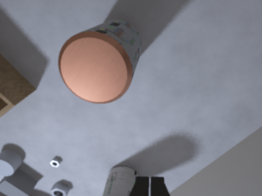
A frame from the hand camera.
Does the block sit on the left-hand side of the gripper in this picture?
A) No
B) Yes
B)
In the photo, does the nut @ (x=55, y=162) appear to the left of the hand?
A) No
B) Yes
B)
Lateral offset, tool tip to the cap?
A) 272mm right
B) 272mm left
B)
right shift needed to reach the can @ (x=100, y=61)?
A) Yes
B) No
B)
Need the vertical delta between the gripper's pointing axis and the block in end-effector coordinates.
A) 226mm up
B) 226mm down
B)
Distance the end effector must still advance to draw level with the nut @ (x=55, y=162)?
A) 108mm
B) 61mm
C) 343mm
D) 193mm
D)
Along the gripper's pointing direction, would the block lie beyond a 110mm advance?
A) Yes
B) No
A)
